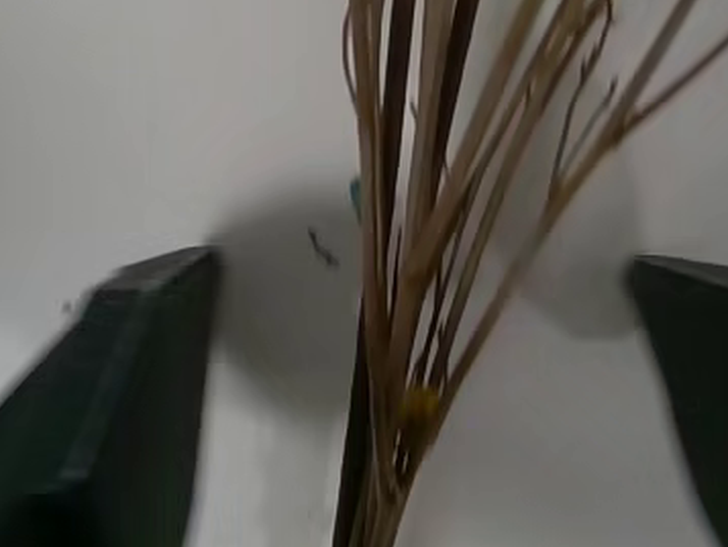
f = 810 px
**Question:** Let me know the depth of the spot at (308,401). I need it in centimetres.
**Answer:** roughly 10.8 centimetres

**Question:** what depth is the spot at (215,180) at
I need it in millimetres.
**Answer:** roughly 107 millimetres

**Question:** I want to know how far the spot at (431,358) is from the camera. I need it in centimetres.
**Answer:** roughly 10.4 centimetres

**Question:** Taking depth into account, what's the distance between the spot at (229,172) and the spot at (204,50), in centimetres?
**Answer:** roughly 1.7 centimetres

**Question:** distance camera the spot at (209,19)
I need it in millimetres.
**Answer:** roughly 104 millimetres

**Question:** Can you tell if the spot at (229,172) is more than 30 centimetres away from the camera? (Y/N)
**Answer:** N

